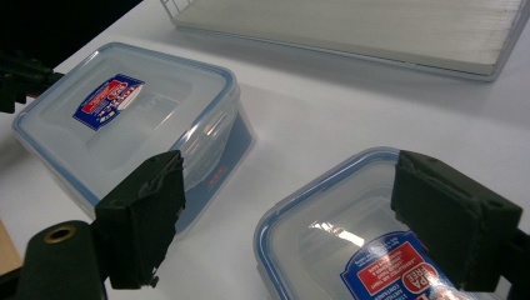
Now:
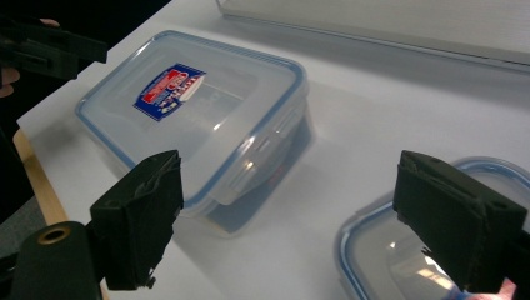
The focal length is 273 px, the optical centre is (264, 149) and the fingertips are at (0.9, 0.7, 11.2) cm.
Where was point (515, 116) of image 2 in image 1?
[424, 112]
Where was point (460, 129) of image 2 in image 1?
[380, 125]
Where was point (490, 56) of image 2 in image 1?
[407, 60]
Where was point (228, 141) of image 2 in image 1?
[161, 146]
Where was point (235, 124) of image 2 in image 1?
[168, 129]
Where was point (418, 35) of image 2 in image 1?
[347, 42]
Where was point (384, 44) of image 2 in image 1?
[320, 51]
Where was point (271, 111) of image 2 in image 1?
[202, 115]
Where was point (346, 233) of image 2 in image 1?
[265, 223]
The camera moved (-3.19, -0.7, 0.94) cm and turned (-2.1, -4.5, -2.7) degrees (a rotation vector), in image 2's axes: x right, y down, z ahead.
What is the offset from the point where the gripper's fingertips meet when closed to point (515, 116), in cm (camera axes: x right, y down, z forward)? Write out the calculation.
Same point in image 1: (424, 112)
Lens distortion: small
Corrected for the turn = (424, 112) rotated by (2.1, 4.5, 2.7) degrees = (457, 108)
Disparity in x = 457 - 515 = -58 px
Pixels from centre = 457 - 264 = 193 px
Depth = (focal length * move right - pixels from centre * move ahead) / disparity = (273 * (-3.19) - 193 * 0.94) / (-58) = (-870.87 - 181.42) / (-58) = -1052.29 / (-58) = 18.1 cm
Right of the camera: about 16.8 cm
Down from the camera: about -2.2 cm
Offset = (right, down, depth) - fingertips = (16.8, -2.2, 18.1) - (0.9, 0.7, 11.2) = (15.9, -2.9, 6.9) cm
Would the fingertips close on that exact spot? no
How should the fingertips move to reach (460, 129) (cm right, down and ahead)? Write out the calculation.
Same point in image 1: (380, 125)
Lens distortion: small
Corrected for the turn = (380, 125) rotated by (2.1, 4.5, 2.7) degrees = (408, 120)
Disparity in x = 408 - 460 = -52 px
Pixels from centre = 408 - 264 = 144 px
Depth = (focal length * move right - pixels from centre * move ahead) / disparity = (273 * (-3.19) - 144 * 0.94) / (-52) = (-870.87 - 135.36) / (-52) = -1006.23 / (-52) = 19.4 cm
Right of the camera: about 14.1 cm
Down from the camera: about -1.5 cm
Offset = (right, down, depth) - fingertips = (14.1, -1.5, 19.4) - (0.9, 0.7, 11.2) = (13.2, -2.2, 8.2) cm
Would the fingertips close on that exact spot? no
